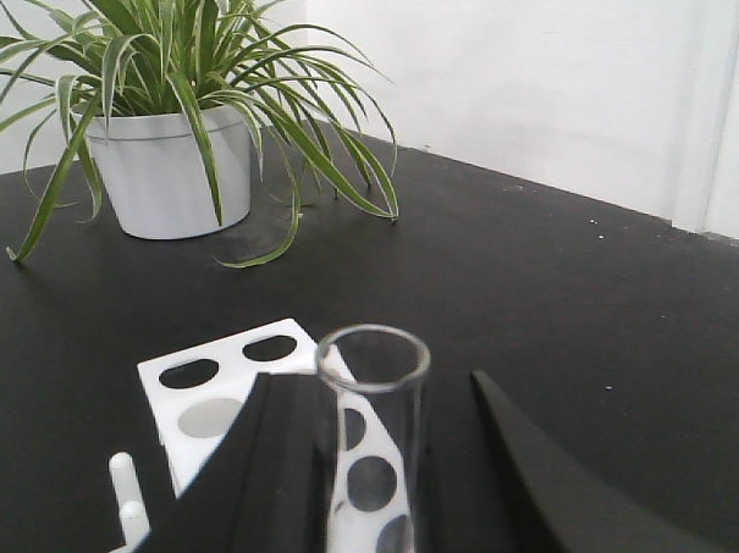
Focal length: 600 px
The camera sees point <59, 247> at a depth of 25.2 in.
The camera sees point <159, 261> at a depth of 23.3 in.
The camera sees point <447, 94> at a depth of 32.7 in.
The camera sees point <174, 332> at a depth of 18.5 in.
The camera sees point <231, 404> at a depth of 9.0 in.
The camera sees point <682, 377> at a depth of 15.4 in.
